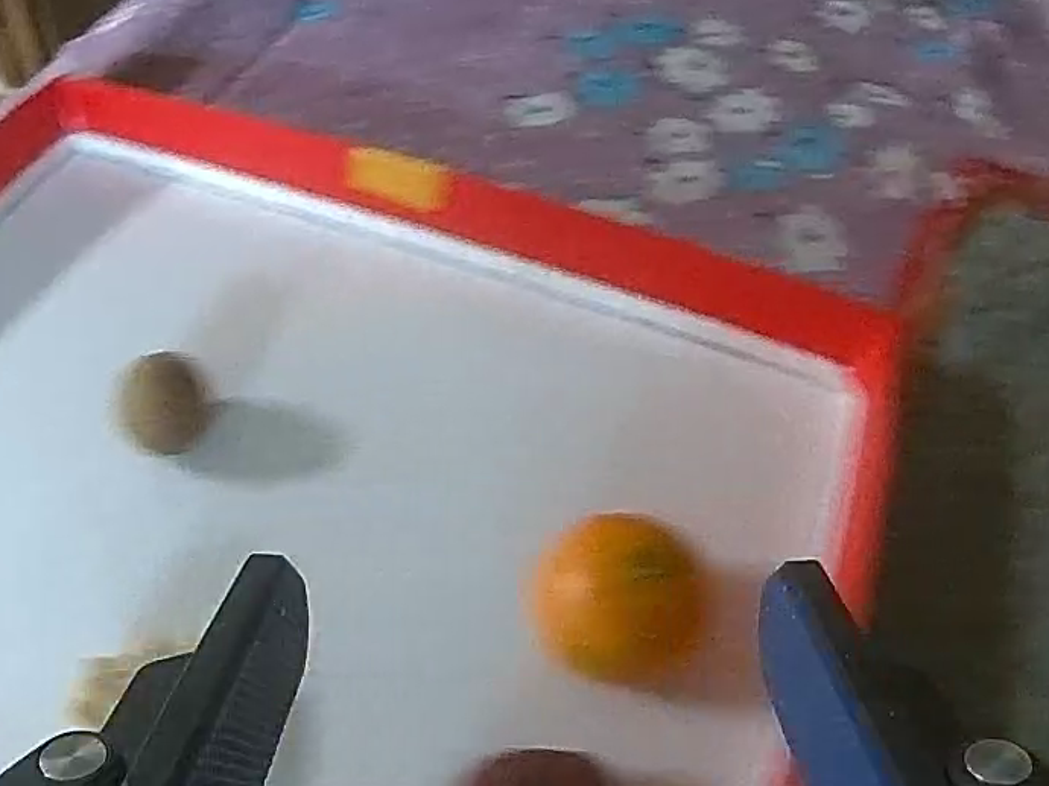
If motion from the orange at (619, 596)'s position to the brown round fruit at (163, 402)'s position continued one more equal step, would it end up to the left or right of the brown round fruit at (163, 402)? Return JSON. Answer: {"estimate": "left"}
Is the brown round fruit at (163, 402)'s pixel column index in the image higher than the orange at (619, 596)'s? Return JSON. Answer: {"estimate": "no"}
